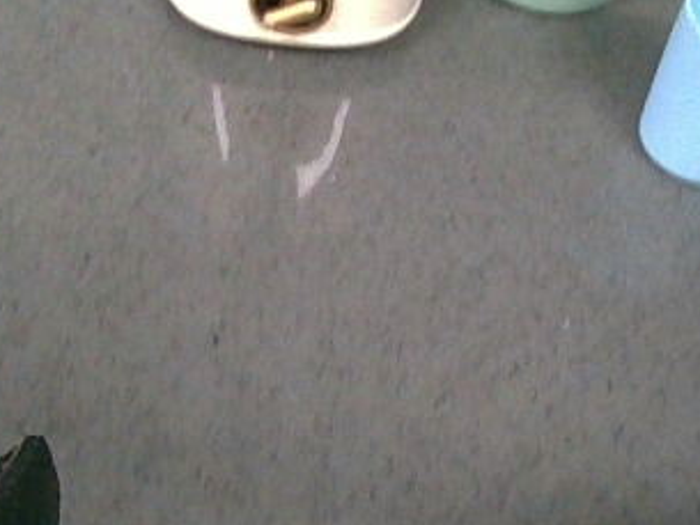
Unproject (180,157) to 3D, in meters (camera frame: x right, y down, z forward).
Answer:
(-0.077, -0.048, 0.416)

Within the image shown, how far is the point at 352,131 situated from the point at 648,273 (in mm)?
151

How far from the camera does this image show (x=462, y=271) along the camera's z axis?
0.40 metres

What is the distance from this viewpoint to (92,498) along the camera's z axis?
0.32 meters

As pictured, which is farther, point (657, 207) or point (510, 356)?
point (657, 207)

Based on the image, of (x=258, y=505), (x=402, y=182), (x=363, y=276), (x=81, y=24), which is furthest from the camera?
(x=81, y=24)

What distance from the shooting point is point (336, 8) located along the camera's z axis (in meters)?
0.42

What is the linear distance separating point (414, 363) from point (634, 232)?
132mm

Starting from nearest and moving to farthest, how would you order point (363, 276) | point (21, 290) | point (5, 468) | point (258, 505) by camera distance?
point (5, 468)
point (258, 505)
point (21, 290)
point (363, 276)

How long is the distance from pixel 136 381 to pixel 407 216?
14.2 cm

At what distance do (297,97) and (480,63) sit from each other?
0.10 metres

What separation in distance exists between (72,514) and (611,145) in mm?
304

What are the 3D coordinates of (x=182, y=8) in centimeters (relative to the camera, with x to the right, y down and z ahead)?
(-8.1, -12.2, 44.2)

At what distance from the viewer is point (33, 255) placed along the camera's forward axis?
0.38 metres

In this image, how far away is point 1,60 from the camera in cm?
43.6

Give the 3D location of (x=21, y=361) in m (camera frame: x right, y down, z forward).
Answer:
(-0.126, 0.038, 0.348)

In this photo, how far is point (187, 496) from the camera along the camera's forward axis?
32.7 cm

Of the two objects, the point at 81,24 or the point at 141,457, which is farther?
the point at 81,24

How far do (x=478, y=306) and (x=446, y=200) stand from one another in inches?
2.26

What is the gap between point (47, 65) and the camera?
43.8 cm

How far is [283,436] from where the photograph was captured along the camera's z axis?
13.58 inches

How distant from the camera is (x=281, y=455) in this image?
1.118ft
